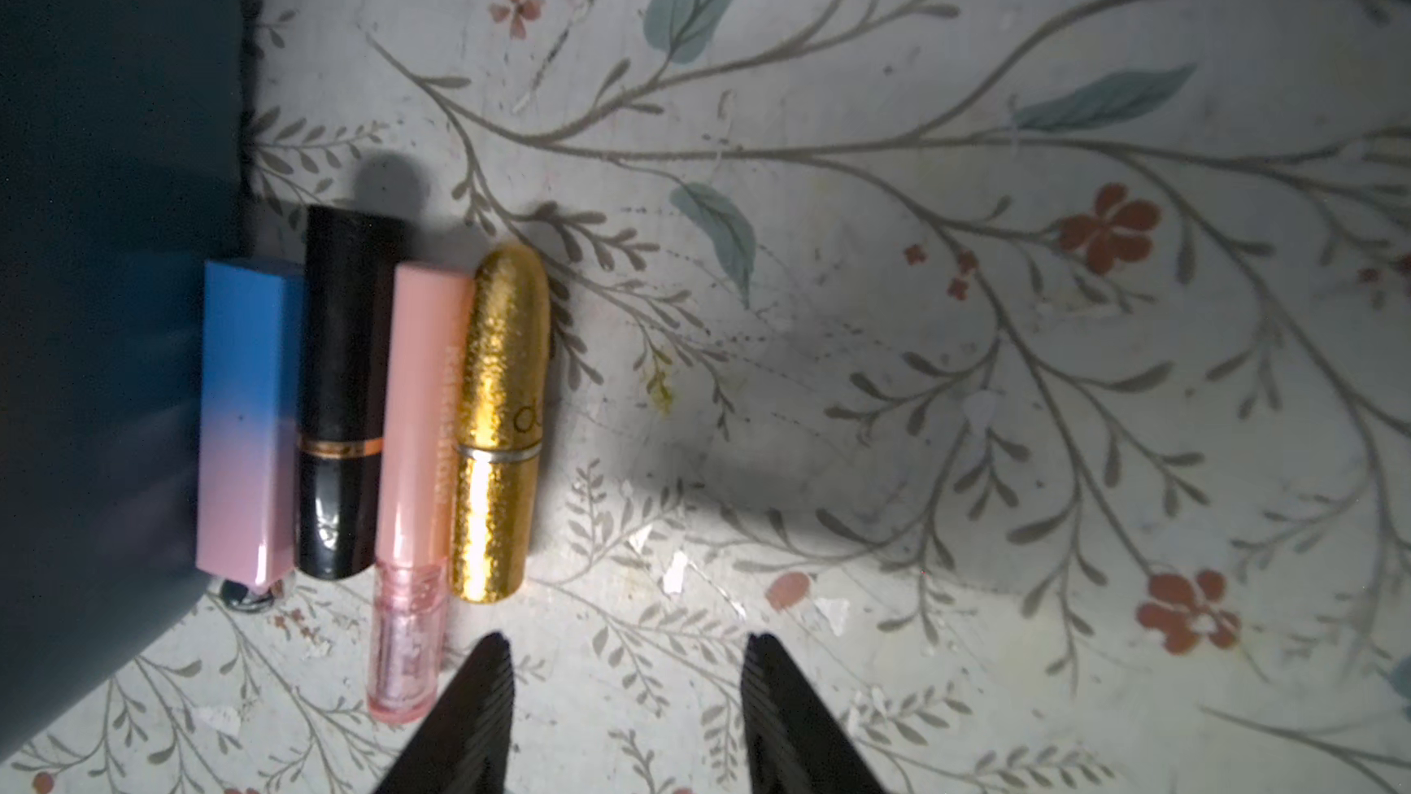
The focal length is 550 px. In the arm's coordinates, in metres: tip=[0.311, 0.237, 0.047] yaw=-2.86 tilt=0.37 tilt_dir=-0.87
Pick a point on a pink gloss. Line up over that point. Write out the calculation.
Pink gloss: pixel (433, 295)
Going straight down, the gripper lands at: (662, 562)
Error right in the picture ≈ -0.046 m
Error up in the picture ≈ 0.059 m
Picture right, in the arm's axes = (cos(yaw), sin(yaw)) = (cos(-2.86), sin(-2.86)) = (-0.961, -0.278)
Picture up, in the arm's axes = (-sin(yaw), cos(yaw)) = (0.278, -0.961)
Move = error right × picture right + error up × picture up = -0.046 × (-0.961, -0.278) + 0.059 × (0.278, -0.961) = (0.061, -0.044) m
New position = tip + move = (0.311, 0.237) + (0.061, -0.044) = (0.372, 0.193) m
Length of the move = √(0.061² + (-0.044)²) = 0.075 m
Lined up already (within 0.02 m)? 0.075 ≥ 0.02, so no
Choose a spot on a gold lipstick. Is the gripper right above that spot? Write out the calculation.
Gold lipstick: pixel (509, 322)
Going straight down, the gripper lands at: (662, 562)
Error right in the picture ≈ -0.030 m
Error up in the picture ≈ 0.054 m
Picture right, in the arm's axes = (cos(yaw), sin(yaw)) = (cos(-2.86), sin(-2.86)) = (-0.961, -0.278)
Picture up, in the arm's axes = (-sin(yaw), cos(yaw)) = (0.278, -0.961)
Move = error right × picture right + error up × picture up = -0.030 × (-0.961, -0.278) + 0.054 × (0.278, -0.961) = (0.044, -0.044) m
New position = tip + move = (0.311, 0.237) + (0.044, -0.044) = (0.355, 0.193) m
Length of the move = √(0.044² + (-0.044)²) = 0.062 m
Lined up (within 0.02 m)? 0.062 ≥ 0.02, so no
